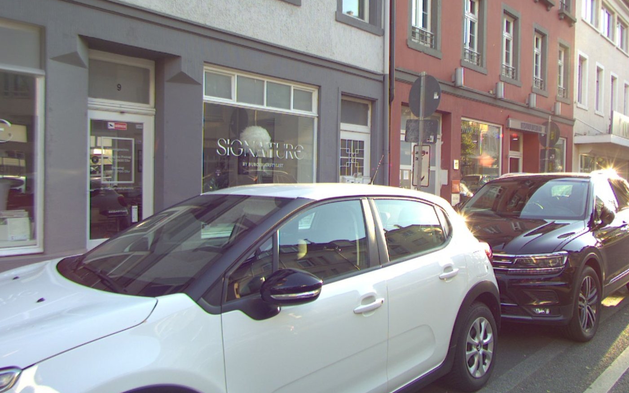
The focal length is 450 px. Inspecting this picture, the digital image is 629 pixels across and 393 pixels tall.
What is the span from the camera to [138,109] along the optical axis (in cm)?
638

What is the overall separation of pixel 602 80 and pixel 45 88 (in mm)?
22624

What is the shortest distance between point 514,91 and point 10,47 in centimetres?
1298

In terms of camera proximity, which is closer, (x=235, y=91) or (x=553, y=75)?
(x=235, y=91)

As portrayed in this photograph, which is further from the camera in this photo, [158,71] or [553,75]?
[553,75]

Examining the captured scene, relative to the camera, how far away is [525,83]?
1411cm

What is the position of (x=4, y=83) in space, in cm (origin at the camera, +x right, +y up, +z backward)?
(-553, 194, -783)

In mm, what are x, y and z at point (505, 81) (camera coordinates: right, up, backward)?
(5547, 3219, -12926)

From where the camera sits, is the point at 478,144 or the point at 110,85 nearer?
the point at 110,85

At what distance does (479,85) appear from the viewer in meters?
12.1

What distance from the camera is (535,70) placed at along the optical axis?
14.8 metres

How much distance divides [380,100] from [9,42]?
6.43 m

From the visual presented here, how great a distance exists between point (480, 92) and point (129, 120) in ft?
30.4

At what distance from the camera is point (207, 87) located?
6.69m

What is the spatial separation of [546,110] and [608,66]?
8166 mm

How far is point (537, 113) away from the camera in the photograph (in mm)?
14744

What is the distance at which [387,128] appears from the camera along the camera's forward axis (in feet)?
30.4

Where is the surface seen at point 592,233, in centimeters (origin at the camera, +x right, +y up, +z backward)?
(268, -35, -434)

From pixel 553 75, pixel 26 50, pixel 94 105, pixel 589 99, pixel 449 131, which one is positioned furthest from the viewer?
pixel 589 99

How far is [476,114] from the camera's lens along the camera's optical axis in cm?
1205

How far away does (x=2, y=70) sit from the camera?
4870 mm

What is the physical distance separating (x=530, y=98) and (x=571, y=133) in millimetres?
4191

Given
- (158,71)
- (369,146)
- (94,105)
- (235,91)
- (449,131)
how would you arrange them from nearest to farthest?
(94,105) < (158,71) < (235,91) < (369,146) < (449,131)
